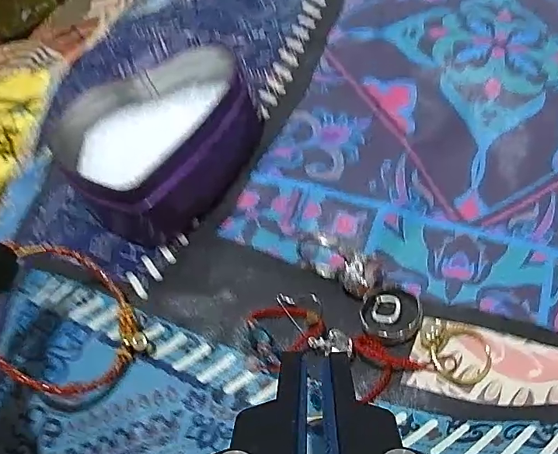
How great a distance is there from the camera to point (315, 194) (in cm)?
19.8

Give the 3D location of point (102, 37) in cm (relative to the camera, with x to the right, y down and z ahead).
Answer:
(-14.0, -14.9, 33.9)

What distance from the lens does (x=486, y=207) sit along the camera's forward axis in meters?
0.18

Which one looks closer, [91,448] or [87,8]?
[91,448]

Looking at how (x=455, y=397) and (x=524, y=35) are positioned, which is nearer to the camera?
(x=455, y=397)

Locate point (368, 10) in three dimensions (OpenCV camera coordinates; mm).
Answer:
(49, -123, 250)

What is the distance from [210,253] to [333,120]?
0.09 meters

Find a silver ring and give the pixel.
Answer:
(319,251)

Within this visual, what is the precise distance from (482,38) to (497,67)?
0.02 m

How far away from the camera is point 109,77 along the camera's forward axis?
29.2 centimetres

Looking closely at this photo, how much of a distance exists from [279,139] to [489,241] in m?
0.11

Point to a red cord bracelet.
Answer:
(383,350)

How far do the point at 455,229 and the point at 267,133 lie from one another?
0.330 feet

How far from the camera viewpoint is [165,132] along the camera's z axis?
0.21 metres

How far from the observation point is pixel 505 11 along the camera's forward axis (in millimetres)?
225

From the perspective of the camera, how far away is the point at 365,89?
0.22 metres

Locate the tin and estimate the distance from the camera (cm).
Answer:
(195, 170), 19.1 cm

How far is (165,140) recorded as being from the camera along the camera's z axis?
0.21 meters

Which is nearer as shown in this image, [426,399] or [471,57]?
[426,399]

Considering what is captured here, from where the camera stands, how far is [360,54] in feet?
0.77
